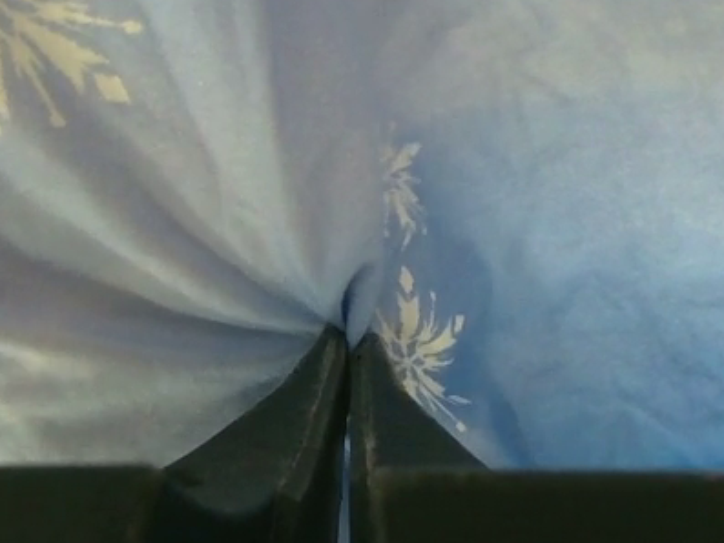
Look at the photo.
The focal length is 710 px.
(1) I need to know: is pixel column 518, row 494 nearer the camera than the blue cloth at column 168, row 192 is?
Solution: yes
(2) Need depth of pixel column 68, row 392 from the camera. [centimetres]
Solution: 15.2 centimetres
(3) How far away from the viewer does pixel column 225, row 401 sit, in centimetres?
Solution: 15.2 centimetres
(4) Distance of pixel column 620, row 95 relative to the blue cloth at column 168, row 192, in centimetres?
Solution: 9.4 centimetres
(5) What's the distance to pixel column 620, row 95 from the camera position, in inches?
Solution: 5.7 inches
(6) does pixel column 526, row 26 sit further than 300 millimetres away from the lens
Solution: no
